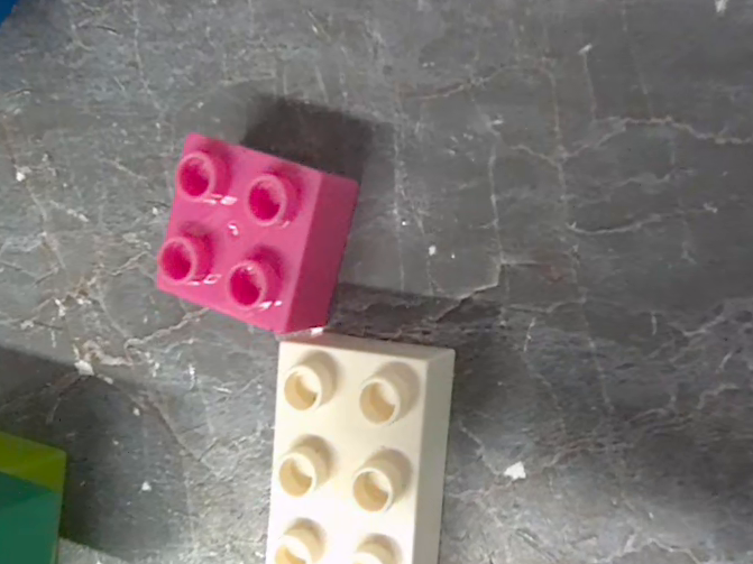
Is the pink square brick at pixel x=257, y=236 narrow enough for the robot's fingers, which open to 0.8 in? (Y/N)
N
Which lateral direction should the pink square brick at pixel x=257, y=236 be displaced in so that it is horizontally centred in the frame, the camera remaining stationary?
Right
